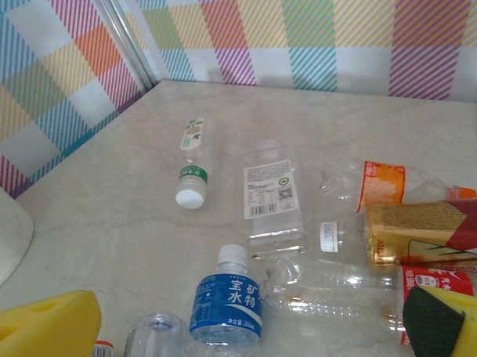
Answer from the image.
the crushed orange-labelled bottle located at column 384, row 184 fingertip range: 269 millimetres.
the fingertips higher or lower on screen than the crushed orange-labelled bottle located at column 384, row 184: Lower.
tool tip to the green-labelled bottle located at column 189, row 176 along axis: 313 millimetres.
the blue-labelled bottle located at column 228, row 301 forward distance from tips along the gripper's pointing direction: 125 millimetres.
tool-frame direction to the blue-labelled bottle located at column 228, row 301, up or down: Down.
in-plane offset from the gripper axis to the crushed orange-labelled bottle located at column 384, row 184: 140 millimetres right and 64 millimetres down.
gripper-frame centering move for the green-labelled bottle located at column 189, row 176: 80 millimetres left and 96 millimetres down.
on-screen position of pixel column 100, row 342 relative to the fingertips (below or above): Below.
